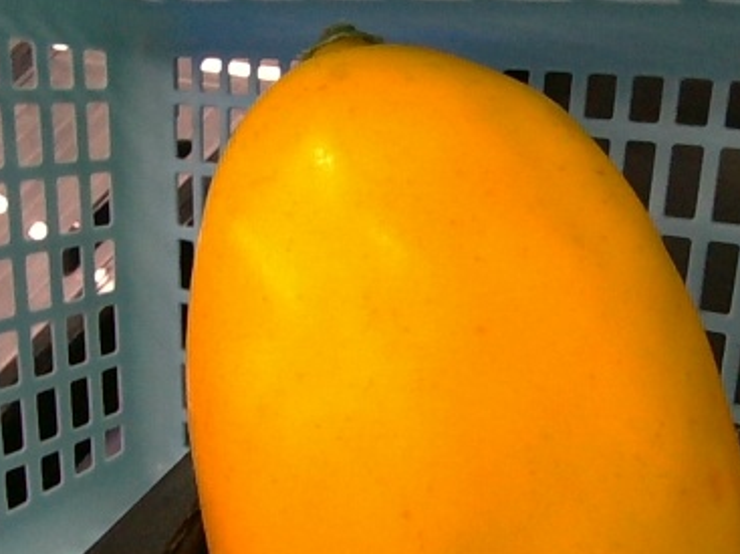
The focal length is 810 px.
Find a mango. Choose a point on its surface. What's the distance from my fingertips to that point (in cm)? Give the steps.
Where the fingertips would meet: at (455, 441), depth ≈ 10.0 cm
Mango: at (472, 436), depth ≈ 6.5 cm
Ahead = object depth − fingertip depth = 6.5 − 10.0 = -3.5 cm
Right of the fingertips ≈ -0.1 cm
Down from the fingertips ≈ -0.8 cm
Distance = √(ahead² + right² + down²) = √((-3.5)² + (-0.1)² + (-0.8)²) = 3.6 cm
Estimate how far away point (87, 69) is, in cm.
29.8
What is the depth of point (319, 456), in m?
0.067
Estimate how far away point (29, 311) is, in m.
0.279
